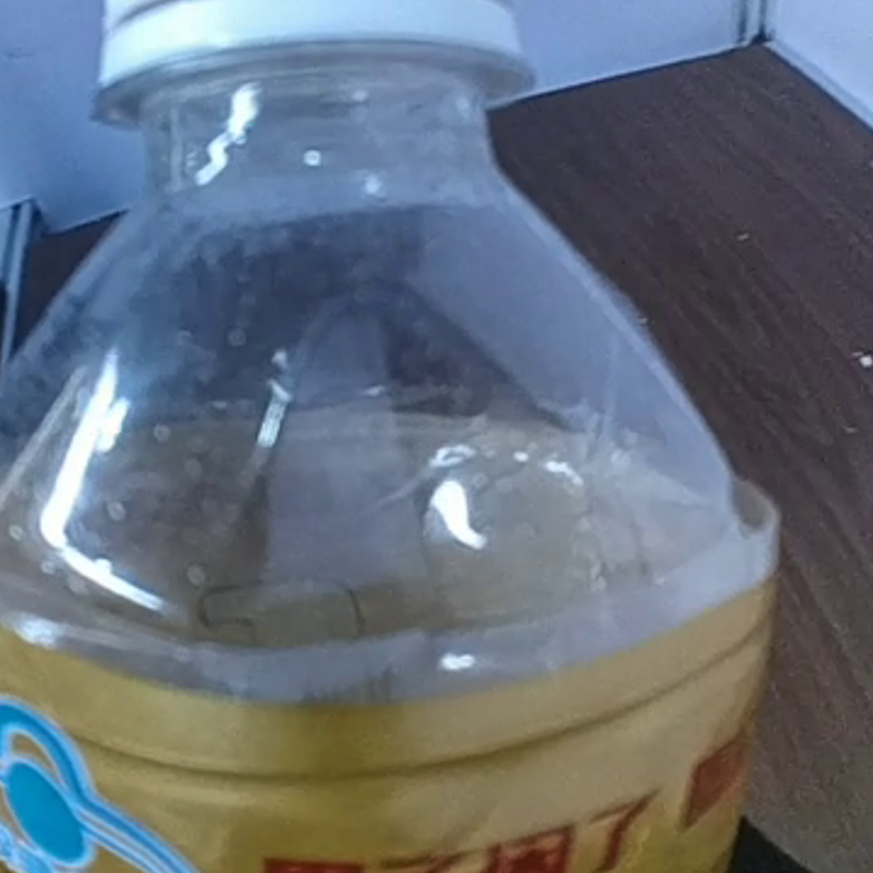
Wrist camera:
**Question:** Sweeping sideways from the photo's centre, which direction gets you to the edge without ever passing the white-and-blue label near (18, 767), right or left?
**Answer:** right

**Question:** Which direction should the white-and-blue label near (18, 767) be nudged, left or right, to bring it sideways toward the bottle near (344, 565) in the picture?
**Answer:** right

